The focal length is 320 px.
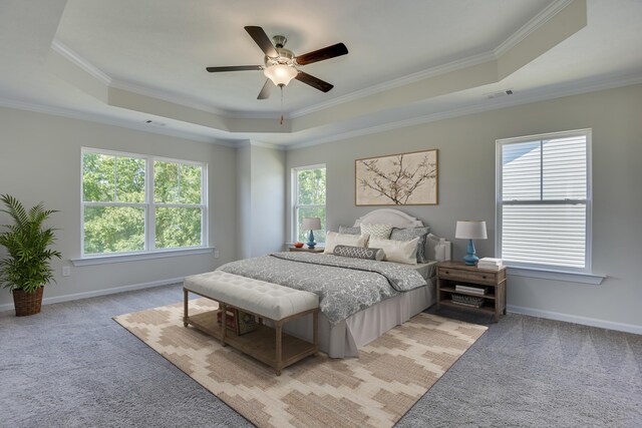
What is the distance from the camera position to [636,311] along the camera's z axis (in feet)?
10.4

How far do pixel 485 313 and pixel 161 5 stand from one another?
437cm

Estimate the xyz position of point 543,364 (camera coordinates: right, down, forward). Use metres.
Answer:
(1.78, 1.21, 2.59)

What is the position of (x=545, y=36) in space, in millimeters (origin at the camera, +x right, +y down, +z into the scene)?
(1864, -1476, 2676)

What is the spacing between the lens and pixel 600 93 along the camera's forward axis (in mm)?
3338

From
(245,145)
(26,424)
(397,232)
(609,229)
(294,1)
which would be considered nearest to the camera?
(26,424)

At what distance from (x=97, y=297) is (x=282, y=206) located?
3307 millimetres

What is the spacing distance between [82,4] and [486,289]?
4631mm

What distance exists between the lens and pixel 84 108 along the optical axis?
4.18 metres

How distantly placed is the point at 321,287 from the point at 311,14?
229 cm

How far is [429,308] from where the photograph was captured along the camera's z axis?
4.04 m

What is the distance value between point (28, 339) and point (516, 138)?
559 cm

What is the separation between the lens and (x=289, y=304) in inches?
98.7

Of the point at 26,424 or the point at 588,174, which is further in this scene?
the point at 588,174

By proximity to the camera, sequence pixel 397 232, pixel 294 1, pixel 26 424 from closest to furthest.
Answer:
pixel 26 424
pixel 294 1
pixel 397 232

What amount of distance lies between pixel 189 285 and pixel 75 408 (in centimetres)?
140

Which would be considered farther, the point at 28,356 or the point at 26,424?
the point at 28,356

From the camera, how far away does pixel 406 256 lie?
400cm

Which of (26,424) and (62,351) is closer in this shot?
(26,424)

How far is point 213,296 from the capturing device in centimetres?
303

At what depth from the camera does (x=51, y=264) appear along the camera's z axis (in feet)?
13.8

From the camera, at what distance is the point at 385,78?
3938 millimetres

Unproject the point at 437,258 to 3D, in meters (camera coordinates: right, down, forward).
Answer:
(1.56, 0.59, 4.29)
